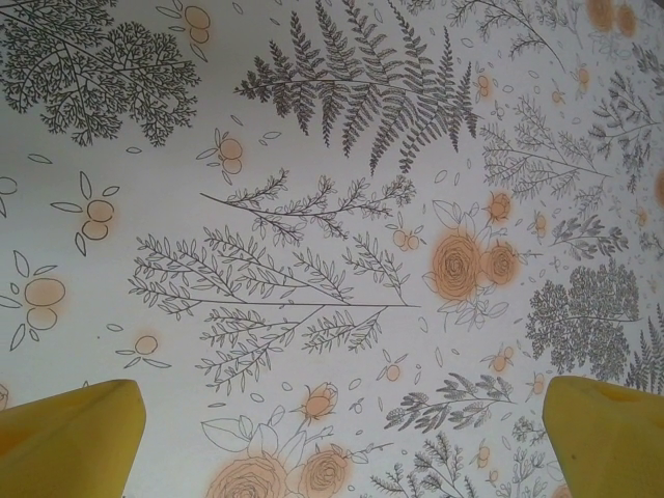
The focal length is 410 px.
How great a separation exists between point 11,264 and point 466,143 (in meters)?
0.245

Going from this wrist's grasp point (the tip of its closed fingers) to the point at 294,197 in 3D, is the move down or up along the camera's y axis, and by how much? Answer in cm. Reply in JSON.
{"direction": "up", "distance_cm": 6.0}

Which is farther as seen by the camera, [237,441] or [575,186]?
[575,186]

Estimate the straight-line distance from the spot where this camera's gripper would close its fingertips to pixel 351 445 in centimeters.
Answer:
14.4

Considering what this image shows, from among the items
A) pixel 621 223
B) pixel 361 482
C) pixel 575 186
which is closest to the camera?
pixel 361 482

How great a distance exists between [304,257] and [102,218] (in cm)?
9.2

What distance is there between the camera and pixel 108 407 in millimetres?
81

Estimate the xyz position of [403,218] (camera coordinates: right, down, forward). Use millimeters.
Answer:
(39, -18, 236)

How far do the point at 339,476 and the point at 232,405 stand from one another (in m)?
0.075

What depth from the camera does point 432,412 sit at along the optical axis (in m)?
0.246

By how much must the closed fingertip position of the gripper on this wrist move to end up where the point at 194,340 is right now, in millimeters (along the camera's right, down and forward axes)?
(-65, 6, 87)

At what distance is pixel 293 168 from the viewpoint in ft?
0.666

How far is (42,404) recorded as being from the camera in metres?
0.077

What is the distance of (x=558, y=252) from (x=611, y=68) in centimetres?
17.3

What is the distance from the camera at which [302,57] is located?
0.205 metres

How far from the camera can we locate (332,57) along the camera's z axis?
21.4 centimetres

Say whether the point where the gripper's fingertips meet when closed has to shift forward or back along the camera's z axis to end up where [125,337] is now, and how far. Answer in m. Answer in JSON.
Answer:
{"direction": "forward", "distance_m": 0.073}

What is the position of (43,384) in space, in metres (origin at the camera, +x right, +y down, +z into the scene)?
(-0.113, 0.052, 0.154)

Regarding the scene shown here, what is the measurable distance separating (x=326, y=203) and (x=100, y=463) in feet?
0.506

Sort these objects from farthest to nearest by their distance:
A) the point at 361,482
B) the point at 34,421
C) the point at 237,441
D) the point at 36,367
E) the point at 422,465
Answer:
1. the point at 422,465
2. the point at 361,482
3. the point at 237,441
4. the point at 36,367
5. the point at 34,421

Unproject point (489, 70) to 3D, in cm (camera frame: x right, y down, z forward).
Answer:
(10.3, -12.1, 27.0)

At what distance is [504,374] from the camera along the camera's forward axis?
27.7 cm

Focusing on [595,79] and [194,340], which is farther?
[595,79]

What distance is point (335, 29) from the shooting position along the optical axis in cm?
21.5

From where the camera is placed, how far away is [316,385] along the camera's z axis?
0.209 m

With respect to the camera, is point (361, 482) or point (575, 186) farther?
point (575, 186)

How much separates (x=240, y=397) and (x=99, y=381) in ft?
0.198
